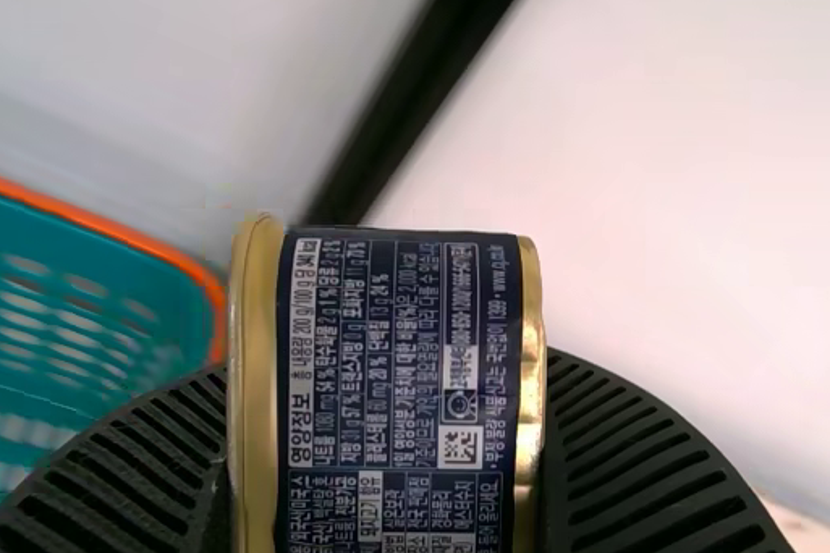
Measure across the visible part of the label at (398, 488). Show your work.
Actual span ≈ 3.5 cm
Edge pixels: (279, 487), (512, 489)
Span in the image = √((512 - 279)² + (489 - 487)²) = 233 px
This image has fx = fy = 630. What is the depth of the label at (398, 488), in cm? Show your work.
Distance = focal length × actual span / span in the image = 630 × 3.5 / 233 = 9.5 cm
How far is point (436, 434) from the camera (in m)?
0.096
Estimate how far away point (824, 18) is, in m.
0.337
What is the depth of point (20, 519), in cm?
8.2
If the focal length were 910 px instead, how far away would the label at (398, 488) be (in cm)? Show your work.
Distance = focal length × actual span / span in the image = 910 × 3.5 / 233 = 13.7 cm
